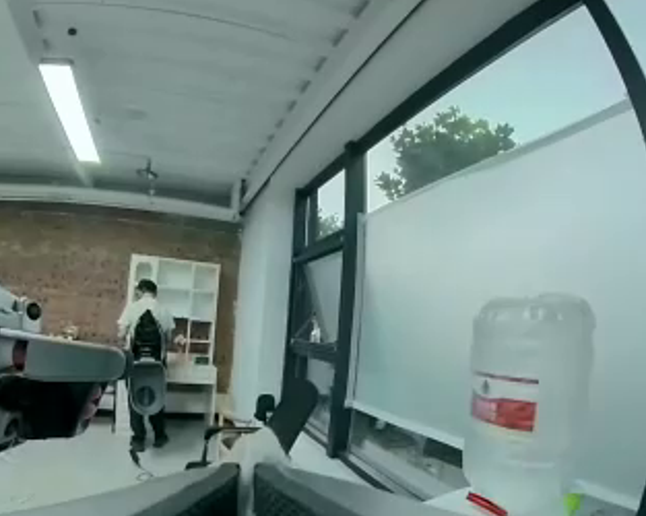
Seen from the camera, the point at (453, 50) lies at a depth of 1.49 m.
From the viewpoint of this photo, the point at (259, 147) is 2.94 m away.
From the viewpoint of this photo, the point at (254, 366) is 2.78 m away.
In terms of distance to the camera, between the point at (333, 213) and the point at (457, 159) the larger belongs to the point at (333, 213).
